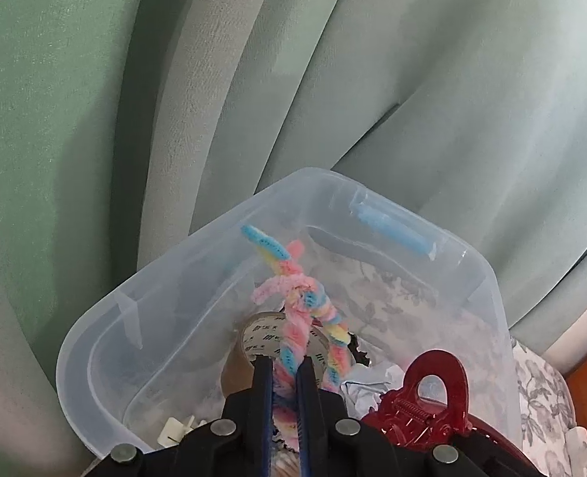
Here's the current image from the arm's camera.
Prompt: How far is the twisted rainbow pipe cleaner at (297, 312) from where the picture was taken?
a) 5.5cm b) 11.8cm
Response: b

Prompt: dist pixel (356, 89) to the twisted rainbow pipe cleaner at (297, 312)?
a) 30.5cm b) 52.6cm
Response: a

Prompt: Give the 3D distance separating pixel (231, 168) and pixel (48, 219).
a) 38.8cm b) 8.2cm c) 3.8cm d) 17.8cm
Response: d

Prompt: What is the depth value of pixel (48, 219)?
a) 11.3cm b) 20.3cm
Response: b

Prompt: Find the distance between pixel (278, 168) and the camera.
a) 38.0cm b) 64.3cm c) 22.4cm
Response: a

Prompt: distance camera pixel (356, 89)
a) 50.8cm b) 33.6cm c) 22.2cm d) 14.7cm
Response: b

